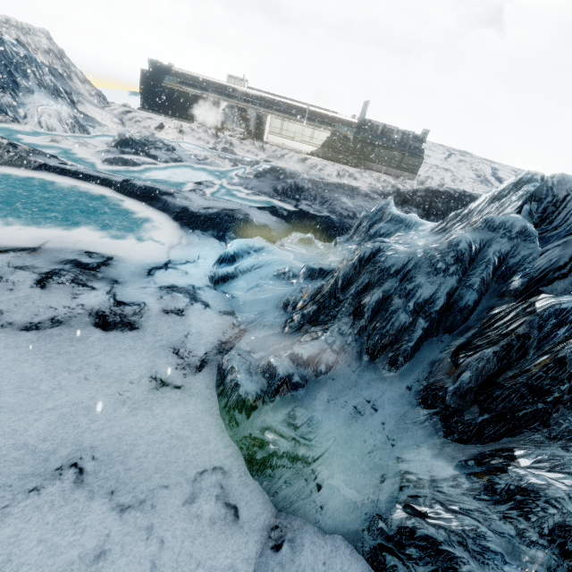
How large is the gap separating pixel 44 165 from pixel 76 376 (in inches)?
524

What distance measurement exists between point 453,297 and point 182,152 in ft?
79.6

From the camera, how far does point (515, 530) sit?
273 centimetres

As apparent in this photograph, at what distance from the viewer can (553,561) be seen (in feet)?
8.44

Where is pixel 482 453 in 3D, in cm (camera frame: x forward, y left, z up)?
(341, -234, -200)

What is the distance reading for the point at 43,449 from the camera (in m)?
4.23

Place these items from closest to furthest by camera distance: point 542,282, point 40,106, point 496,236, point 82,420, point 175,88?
point 542,282 < point 82,420 < point 496,236 < point 40,106 < point 175,88

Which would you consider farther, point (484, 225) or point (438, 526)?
point (484, 225)

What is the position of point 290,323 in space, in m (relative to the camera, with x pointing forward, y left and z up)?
(6.44, -0.09, -0.85)

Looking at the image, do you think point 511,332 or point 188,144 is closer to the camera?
point 511,332

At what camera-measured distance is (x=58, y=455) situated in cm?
420

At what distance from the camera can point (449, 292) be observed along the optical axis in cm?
483

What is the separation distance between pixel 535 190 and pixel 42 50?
36.4m

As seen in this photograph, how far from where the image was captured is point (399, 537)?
3.29 meters

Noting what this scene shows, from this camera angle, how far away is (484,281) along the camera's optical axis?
4.76 m

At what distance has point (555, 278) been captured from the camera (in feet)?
13.0

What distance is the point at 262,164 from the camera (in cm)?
2772

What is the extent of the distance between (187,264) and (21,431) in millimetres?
5901

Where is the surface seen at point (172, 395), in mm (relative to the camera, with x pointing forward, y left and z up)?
(5422, 2143, -2076)

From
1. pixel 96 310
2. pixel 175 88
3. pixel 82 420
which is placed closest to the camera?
pixel 82 420

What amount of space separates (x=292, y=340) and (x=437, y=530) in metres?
3.61

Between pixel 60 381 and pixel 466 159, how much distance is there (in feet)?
214

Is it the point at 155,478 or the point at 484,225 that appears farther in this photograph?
the point at 484,225
